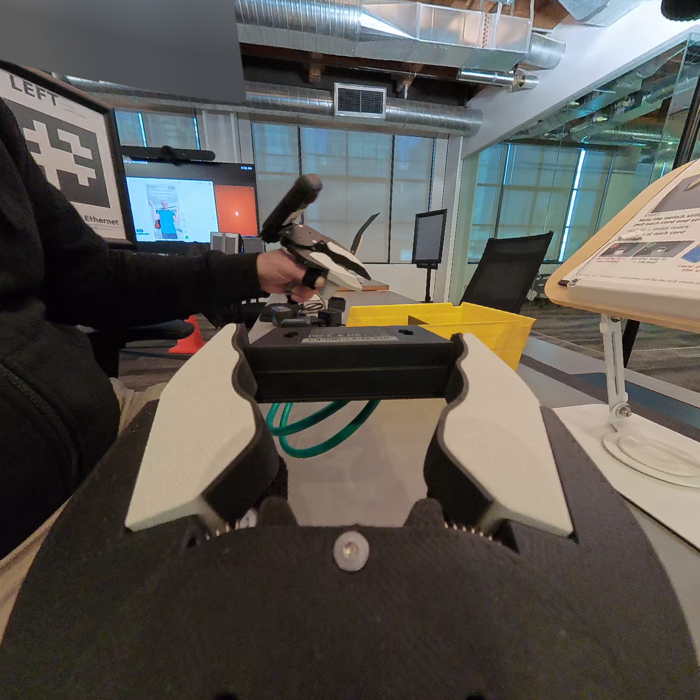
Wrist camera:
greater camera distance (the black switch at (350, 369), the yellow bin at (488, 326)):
the yellow bin
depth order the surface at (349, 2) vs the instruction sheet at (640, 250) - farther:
the surface at (349, 2)
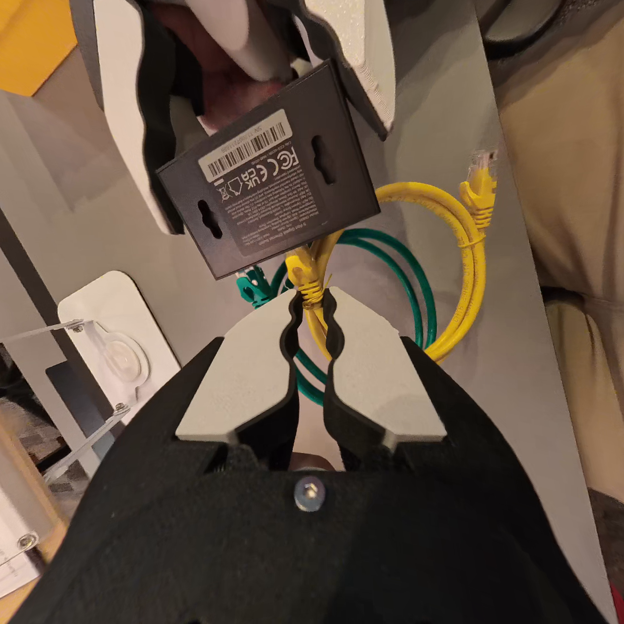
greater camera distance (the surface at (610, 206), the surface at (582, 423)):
the surface at (582, 423)
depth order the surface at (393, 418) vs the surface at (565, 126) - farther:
the surface at (565, 126)
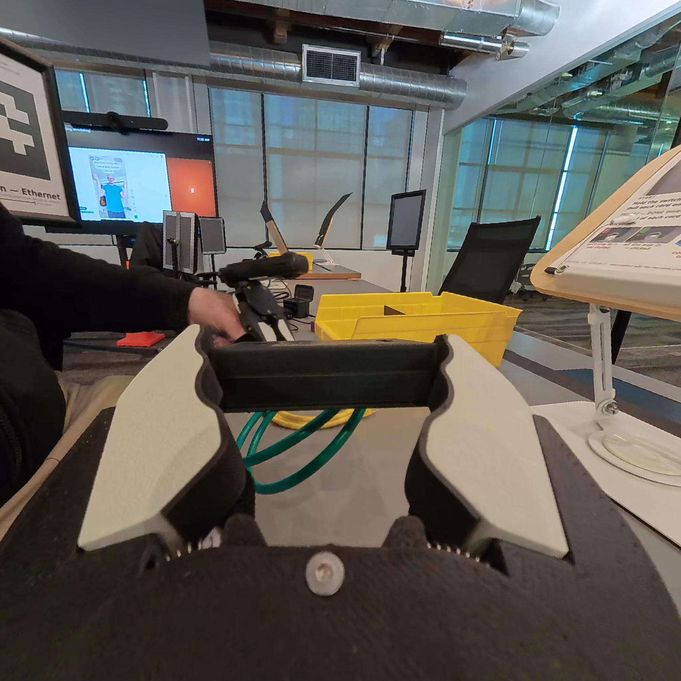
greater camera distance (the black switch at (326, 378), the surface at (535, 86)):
the surface at (535, 86)
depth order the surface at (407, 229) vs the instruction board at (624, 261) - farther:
the surface at (407, 229)
